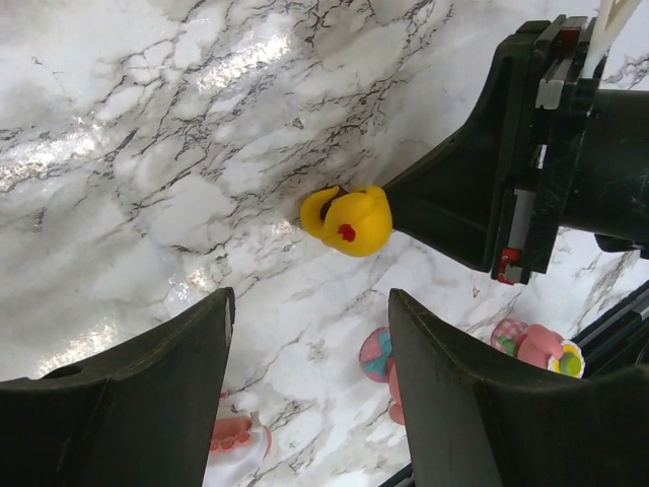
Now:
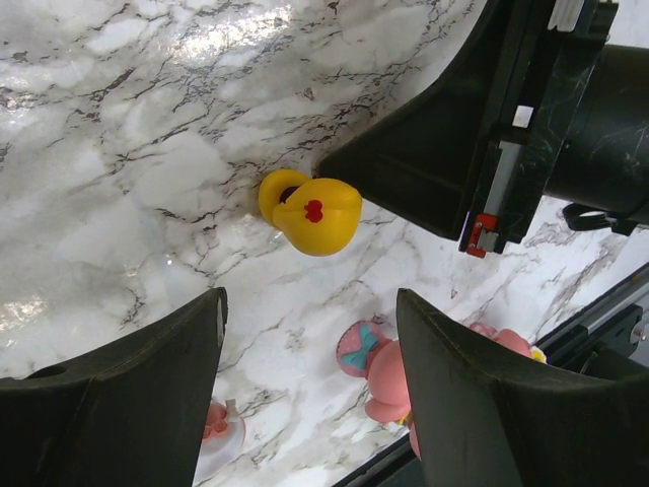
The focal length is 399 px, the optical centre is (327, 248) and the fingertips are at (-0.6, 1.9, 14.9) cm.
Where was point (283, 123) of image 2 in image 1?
[277, 153]
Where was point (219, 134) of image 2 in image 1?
[219, 173]
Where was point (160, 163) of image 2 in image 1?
[170, 206]
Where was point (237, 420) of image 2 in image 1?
[260, 430]
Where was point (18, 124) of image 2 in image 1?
[49, 191]
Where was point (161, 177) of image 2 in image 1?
[173, 217]
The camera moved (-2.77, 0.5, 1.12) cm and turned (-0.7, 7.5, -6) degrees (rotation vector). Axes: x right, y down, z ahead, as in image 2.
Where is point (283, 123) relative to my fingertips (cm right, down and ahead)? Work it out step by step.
In image 1: (277, 153)
Lens distortion: small
Without the rotation = (277, 153) rotated by (0.7, -7.5, 6) degrees = (233, 138)
Disparity in x = 233 - 283 = -50 px
Pixels from centre = 233 - 327 = -94 px
Depth = (focal length × move right - pixels from centre × move ahead) / disparity = (399 × (-2.77) - (-94) × 1.12) / (-50) = (-1105.23 - (-105.28)) / (-50) = -999.95 / (-50) = 20.0 cm
Right of the camera = (x - centre x) × depth / focal length = (283 - 327) × 20.0 / 399 = -2.2 cm
Down from the camera = (y - centre y) × depth / focal length = (123 - 248) × 20.0 / 399 = -6.3 cm
Offset = (right, down, depth) - fingertips = (-2.2, -6.3, 20.0) - (-0.6, 1.9, 14.9) = (-1.6, -8.2, 5.1) cm
Is that point where the fingertips would close? no
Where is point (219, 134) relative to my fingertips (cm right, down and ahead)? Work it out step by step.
In image 1: (219, 173)
Lens distortion: small
Without the rotation = (219, 173) rotated by (0.7, -7.5, 6) degrees = (170, 150)
Disparity in x = 170 - 219 = -49 px
Pixels from centre = 170 - 327 = -157 px
Depth = (focal length × move right - pixels from centre × move ahead) / disparity = (399 × (-2.77) - (-157) × 1.12) / (-49) = (-1105.23 - (-175.84)) / (-49) = -929.39 / (-49) = 19.0 cm
Right of the camera = (x - centre x) × depth / focal length = (219 - 327) × 19.0 / 399 = -5.1 cm
Down from the camera = (y - centre y) × depth / focal length = (134 - 248) × 19.0 / 399 = -5.4 cm
Offset = (right, down, depth) - fingertips = (-5.1, -5.4, 19.0) - (-0.6, 1.9, 14.9) = (-4.5, -7.3, 4.1) cm
Is that point where the fingertips would close? no
